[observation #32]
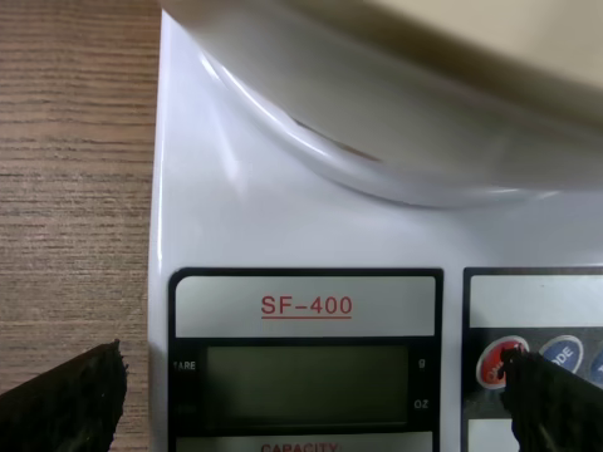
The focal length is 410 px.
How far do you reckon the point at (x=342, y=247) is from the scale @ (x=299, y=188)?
It comes to 18 mm.

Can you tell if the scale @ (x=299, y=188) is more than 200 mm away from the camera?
no

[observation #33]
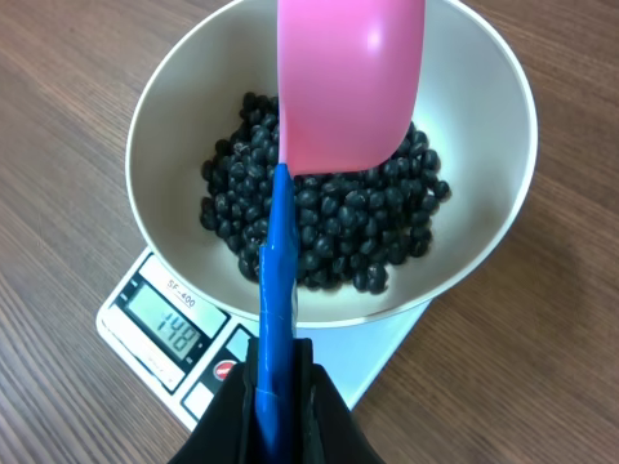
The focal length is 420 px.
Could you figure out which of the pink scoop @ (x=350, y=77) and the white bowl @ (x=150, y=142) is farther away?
It would be the white bowl.

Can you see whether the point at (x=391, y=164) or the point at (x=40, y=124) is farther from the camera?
The point at (x=40, y=124) is the more distant one.

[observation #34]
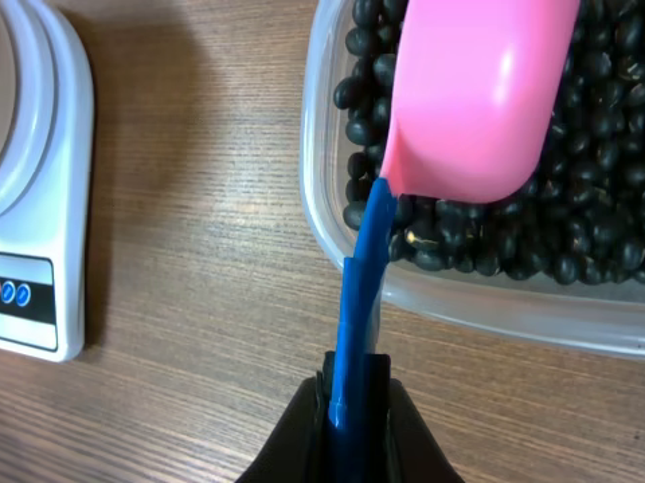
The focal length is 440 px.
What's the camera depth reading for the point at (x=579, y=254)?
Approximately 125 mm.

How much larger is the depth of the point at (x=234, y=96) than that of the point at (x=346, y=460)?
About 158 mm further away.

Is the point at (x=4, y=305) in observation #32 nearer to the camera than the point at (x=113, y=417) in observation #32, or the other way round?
Looks like the point at (x=113, y=417) in observation #32.

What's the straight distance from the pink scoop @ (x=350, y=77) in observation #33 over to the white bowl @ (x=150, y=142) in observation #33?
I'd say 120 mm.

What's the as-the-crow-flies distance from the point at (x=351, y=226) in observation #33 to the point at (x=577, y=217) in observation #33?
About 142 mm apart.

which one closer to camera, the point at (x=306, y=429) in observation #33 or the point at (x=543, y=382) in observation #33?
I'd say the point at (x=306, y=429) in observation #33.

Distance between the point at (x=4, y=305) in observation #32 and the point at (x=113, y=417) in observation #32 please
~57 mm

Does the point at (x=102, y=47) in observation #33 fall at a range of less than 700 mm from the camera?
yes

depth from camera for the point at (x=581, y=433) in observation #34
Somewhere near 161 mm.

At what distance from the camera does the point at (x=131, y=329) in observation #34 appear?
Around 259 mm.

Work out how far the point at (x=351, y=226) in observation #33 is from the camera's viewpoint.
Its depth is about 201 mm.

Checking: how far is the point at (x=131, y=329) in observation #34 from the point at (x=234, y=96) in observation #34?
Straight line: 144 mm.

